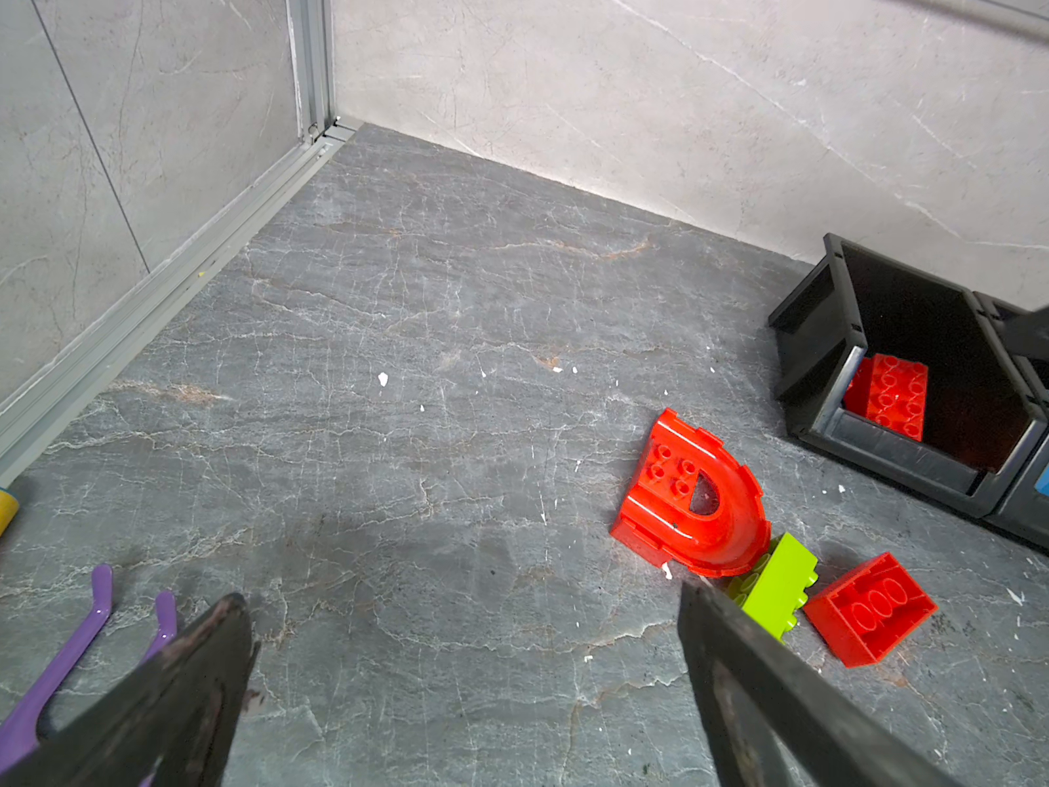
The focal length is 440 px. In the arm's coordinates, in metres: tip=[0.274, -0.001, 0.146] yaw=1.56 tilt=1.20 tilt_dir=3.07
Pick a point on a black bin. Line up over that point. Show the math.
Black bin: pixel (994, 408)
Where the gripper would land: (417, 714)
Offset right in the image ≈ 0.367 m
Offset up in the image ≈ 0.152 m
Image right, in the arm's axes = (cos(yaw), sin(yaw)) = (cos(1.56), sin(1.56)) = (0.011, 1.000)
Image up, in the arm's axes = (-sin(yaw), cos(yaw)) = (-1.000, 0.011)
Move = offset right * image right + offset up * image up = 0.367 * (0.011, 1.000) + 0.152 * (-1.000, 0.011) = (-0.148, 0.369) m
New position = tip + move = (0.274, -0.001) + (-0.148, 0.369) = (0.126, 0.368) m
Distance to move = sqrt((-0.148)^2 + 0.369^2) = 0.398 m
Already lined up (within 0.02 m)? 0.398 >= 0.02, so no
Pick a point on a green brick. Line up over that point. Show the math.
Green brick: pixel (767, 591)
Where the gripper would land: (417, 714)
Offset right in the image ≈ 0.173 m
Offset up in the image ≈ 0.046 m
Image right, in the arm's axes = (cos(yaw), sin(yaw)) = (cos(1.56), sin(1.56)) = (0.011, 1.000)
Image up, in the arm's axes = (-sin(yaw), cos(yaw)) = (-1.000, 0.011)
Move = offset right * image right + offset up * image up = 0.173 * (0.011, 1.000) + 0.046 * (-1.000, 0.011) = (-0.044, 0.174) m
New position = tip + move = (0.274, -0.001) + (-0.044, 0.174) = (0.230, 0.173) m
Distance to move = sqrt((-0.044)^2 + 0.174^2) = 0.179 m
Already lined up (within 0.02 m)? 0.179 >= 0.02, so no
